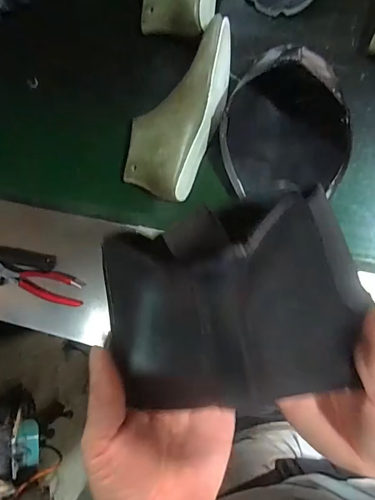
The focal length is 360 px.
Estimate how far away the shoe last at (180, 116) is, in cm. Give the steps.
Edges: (220, 14), (149, 192)
Actual size ≈ 29.9 cm
Apparent size = √((220 - 149)² + (192 - 14)²) = 192 px
Depth = focal length × actual size / apparent size = 360 × 29.9 / 192 = 56.1 cm
